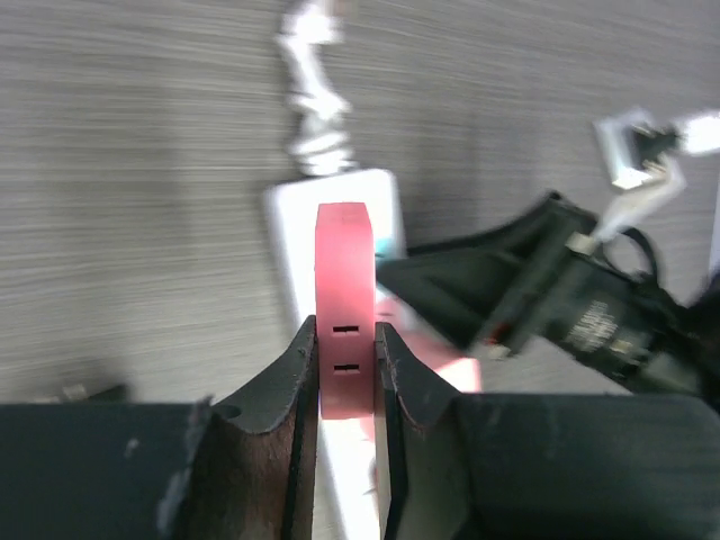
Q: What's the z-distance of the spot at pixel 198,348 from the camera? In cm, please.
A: 27.8 cm
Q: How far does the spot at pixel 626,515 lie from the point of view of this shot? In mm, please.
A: 30 mm
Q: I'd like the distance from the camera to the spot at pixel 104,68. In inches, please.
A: 9.2 in
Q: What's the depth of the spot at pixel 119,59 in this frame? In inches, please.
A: 9.3 in
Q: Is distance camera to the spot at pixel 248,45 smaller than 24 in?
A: yes
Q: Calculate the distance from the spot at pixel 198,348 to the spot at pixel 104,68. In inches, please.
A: 6.6 in
